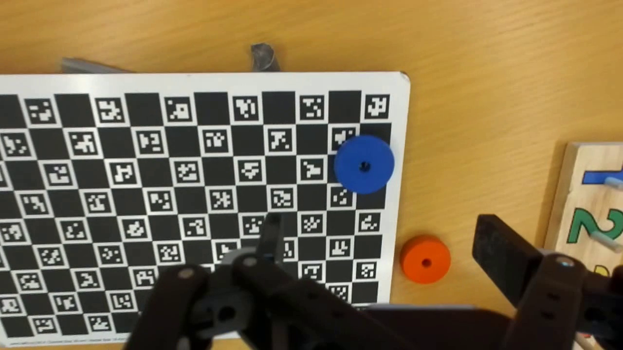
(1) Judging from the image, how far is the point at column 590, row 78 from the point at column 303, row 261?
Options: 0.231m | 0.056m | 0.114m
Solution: 0.231m
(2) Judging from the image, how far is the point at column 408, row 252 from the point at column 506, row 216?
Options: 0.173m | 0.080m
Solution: 0.080m
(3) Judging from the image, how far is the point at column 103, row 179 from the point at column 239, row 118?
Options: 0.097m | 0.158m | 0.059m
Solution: 0.097m
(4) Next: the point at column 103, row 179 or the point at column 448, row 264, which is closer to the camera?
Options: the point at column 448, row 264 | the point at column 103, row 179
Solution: the point at column 103, row 179
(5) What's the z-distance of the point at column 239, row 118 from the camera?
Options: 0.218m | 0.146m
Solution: 0.218m
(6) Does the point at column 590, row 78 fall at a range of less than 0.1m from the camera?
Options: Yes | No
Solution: No
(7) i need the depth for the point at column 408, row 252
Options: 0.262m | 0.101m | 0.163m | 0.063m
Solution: 0.262m
